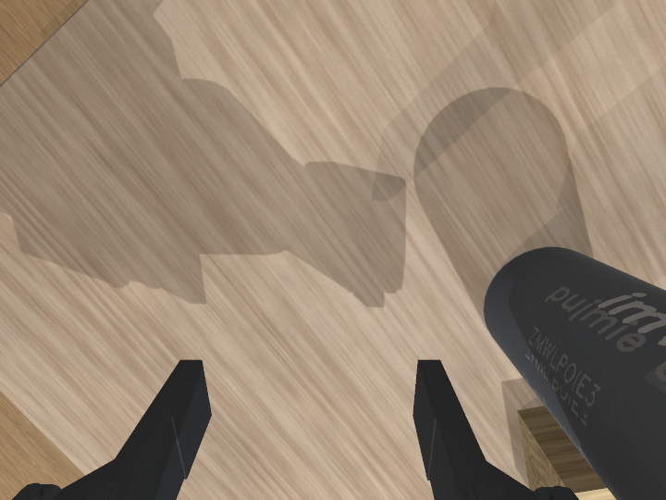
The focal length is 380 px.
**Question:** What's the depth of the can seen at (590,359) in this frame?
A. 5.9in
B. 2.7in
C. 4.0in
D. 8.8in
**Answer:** C.

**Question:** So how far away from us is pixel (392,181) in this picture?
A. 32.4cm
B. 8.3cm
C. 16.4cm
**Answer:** C.

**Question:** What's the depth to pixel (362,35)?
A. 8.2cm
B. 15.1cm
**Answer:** B.

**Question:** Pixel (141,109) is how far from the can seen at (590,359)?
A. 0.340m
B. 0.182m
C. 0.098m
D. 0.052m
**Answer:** B.

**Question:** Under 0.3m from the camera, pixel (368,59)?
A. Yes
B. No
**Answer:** A.

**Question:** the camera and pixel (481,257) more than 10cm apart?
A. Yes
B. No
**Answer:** A.

